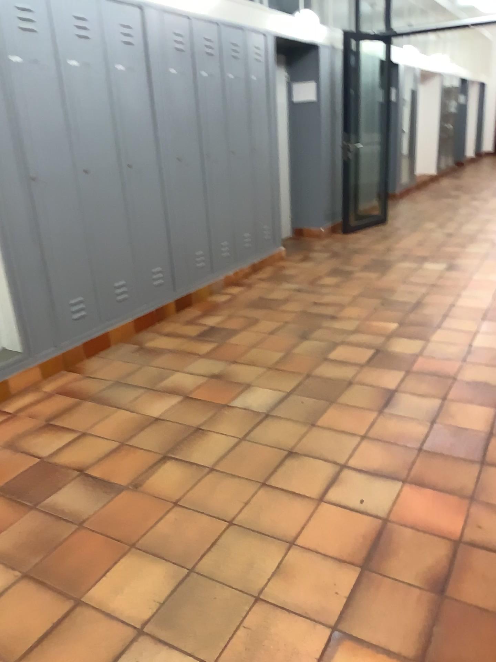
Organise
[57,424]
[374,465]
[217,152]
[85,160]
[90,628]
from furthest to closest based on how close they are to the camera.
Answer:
[217,152] → [85,160] → [57,424] → [374,465] → [90,628]

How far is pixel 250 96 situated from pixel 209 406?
128 inches

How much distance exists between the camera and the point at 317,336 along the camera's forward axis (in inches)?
147

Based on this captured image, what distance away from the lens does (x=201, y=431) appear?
2635mm

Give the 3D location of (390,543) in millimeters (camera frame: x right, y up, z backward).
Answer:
(485, -742, -1854)

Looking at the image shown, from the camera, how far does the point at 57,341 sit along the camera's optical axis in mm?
3473

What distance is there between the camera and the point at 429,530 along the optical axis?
1.90 meters

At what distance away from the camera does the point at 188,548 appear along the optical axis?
6.18ft

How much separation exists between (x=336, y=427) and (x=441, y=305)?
2.06 metres

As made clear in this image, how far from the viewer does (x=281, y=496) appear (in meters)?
2.12

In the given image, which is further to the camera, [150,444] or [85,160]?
[85,160]

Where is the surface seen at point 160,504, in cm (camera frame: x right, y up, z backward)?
(-33, -70, -212)

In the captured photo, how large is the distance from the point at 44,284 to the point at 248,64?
9.35ft

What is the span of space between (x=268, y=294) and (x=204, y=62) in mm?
1944

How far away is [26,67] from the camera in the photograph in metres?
2.99

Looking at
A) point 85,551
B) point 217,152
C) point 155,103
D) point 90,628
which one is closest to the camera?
point 90,628

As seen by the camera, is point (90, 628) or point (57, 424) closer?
point (90, 628)

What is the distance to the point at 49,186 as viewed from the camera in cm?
322

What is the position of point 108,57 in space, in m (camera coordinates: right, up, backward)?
(-0.88, 1.70, -3.49)

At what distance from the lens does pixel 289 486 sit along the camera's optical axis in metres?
2.19

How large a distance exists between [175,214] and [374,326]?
5.77ft

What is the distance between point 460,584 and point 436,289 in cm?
328

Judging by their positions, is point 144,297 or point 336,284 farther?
point 336,284
